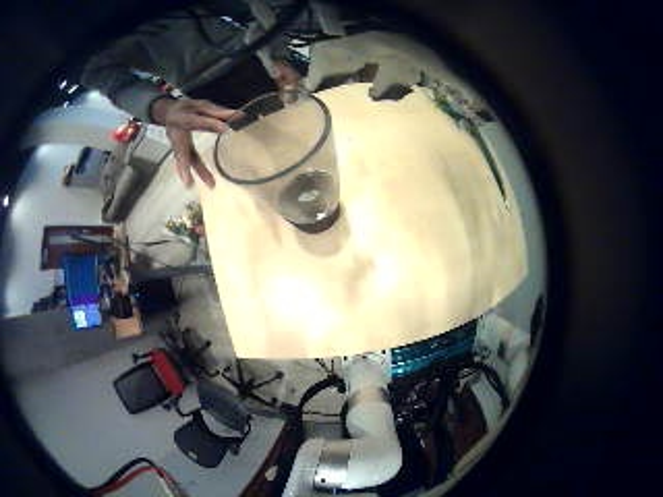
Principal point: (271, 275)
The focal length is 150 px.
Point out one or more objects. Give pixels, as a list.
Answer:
- clear glass vase [280,162]

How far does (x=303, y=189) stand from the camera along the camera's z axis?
0.133 metres

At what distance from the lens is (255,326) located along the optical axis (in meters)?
0.426

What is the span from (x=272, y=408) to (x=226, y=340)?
2.926 ft

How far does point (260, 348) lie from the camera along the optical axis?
1.407 feet

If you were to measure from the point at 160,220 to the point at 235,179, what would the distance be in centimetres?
226.7

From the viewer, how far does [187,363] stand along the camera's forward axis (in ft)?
5.224

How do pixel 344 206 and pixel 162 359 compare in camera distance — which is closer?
pixel 344 206

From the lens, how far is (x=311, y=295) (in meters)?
0.354

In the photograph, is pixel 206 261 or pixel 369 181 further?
pixel 206 261

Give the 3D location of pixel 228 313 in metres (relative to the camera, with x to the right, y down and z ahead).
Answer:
(-0.126, 0.118, 0.462)

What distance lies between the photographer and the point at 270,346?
0.414m

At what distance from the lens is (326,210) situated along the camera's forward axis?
0.686 feet

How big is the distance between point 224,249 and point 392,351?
563 mm

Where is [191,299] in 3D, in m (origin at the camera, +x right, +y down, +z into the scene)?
(-0.861, 0.261, 1.588)

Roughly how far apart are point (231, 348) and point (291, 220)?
1502 millimetres

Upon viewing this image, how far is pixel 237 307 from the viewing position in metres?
0.447

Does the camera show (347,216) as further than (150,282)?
No
